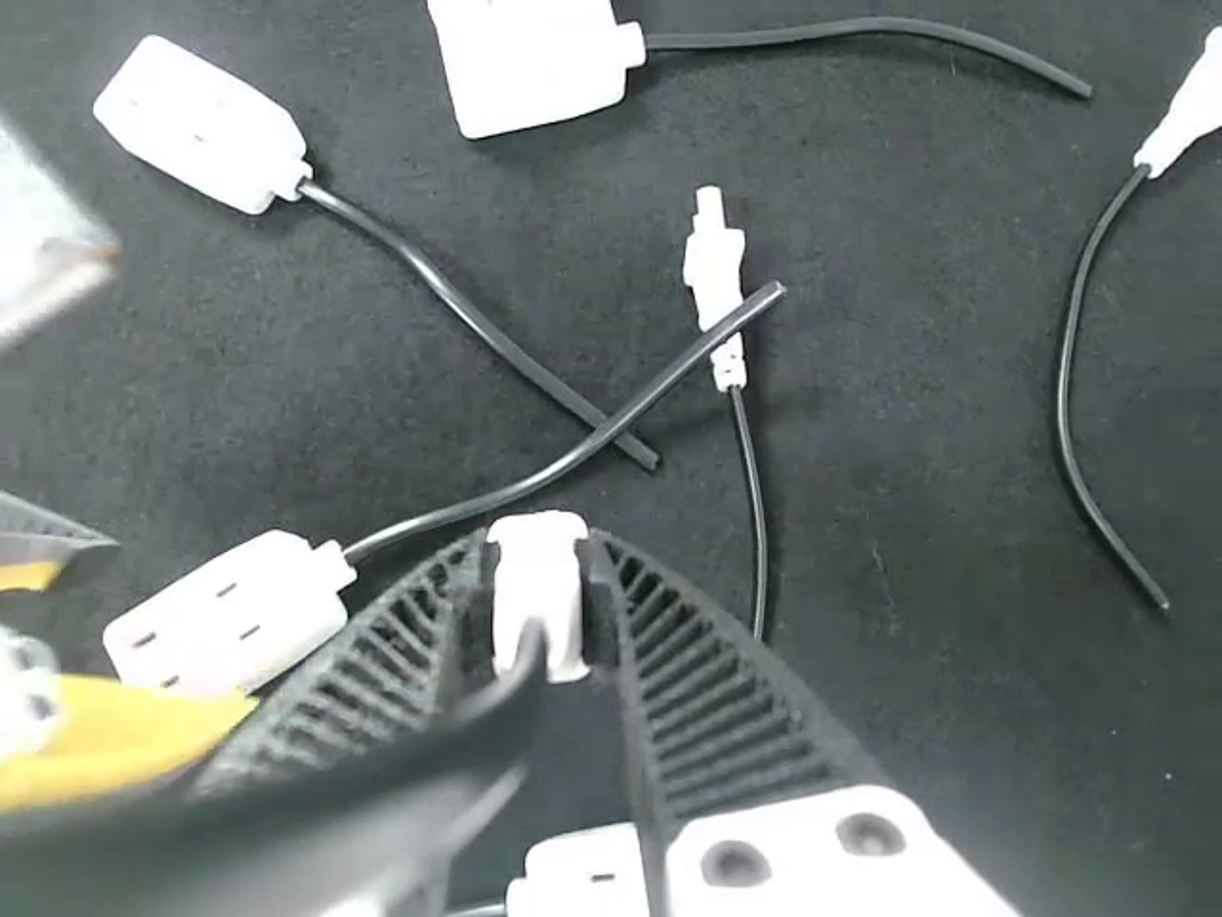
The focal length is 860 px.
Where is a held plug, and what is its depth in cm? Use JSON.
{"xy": [539, 608], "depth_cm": 12.1}
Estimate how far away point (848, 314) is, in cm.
23.3
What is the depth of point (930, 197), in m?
0.24
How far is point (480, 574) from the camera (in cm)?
12.0
